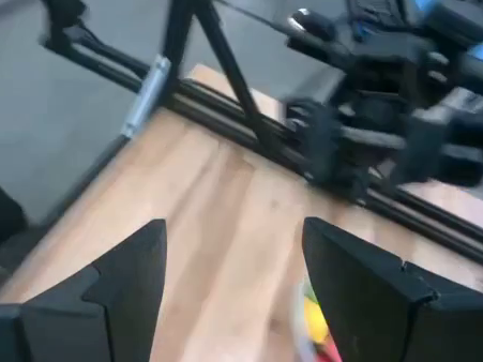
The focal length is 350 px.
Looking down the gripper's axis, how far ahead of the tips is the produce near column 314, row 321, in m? 0.253 meters
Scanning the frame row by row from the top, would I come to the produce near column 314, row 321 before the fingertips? No
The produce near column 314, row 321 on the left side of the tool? No
